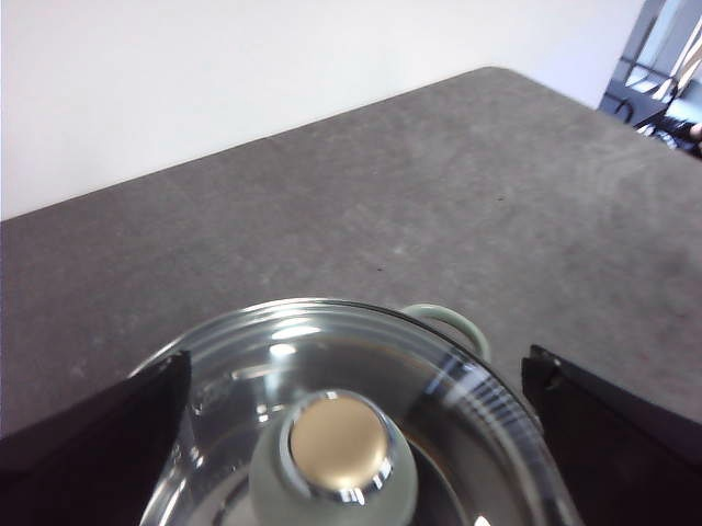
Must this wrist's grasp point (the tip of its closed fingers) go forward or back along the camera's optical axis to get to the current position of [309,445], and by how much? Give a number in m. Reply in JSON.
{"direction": "forward", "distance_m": 0.065}

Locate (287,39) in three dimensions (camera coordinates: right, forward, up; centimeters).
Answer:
(-9.2, 64.5, 28.9)

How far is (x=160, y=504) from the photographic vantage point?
245 mm

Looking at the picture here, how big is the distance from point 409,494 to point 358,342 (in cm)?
11.2

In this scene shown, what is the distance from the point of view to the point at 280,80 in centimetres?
67.4

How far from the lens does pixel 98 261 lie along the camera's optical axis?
0.506m

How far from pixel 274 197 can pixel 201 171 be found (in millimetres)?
106

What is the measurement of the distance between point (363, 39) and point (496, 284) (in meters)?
0.422

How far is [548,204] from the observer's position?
2.170 ft

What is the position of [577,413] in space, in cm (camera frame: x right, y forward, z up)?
(4.7, 10.7, -3.2)

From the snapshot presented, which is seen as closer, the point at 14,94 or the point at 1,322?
the point at 1,322

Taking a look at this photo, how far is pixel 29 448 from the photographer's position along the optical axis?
0.082 m

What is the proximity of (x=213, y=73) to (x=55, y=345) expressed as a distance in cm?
35.5

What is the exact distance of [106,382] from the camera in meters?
0.413

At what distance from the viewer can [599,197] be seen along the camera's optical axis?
68.4cm

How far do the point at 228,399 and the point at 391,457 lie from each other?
0.381ft

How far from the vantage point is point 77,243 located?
1.711 feet

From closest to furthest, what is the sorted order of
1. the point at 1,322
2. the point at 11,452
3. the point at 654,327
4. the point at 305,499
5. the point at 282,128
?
the point at 11,452
the point at 305,499
the point at 1,322
the point at 654,327
the point at 282,128

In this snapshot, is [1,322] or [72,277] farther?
[72,277]

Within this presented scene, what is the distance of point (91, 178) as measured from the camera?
22.87 inches

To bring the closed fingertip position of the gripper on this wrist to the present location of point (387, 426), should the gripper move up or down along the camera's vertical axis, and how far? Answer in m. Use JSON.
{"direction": "down", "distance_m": 0.042}

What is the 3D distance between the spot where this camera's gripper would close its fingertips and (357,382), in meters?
0.187

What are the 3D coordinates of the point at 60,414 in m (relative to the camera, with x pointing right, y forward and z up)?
(-0.056, 0.094, -0.029)

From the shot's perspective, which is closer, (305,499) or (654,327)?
(305,499)

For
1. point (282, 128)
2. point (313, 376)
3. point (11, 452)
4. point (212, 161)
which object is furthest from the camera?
point (282, 128)

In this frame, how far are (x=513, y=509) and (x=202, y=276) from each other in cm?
35.9

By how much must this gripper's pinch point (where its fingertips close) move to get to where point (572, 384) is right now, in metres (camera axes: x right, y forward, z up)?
(0.046, -0.024, 0.001)
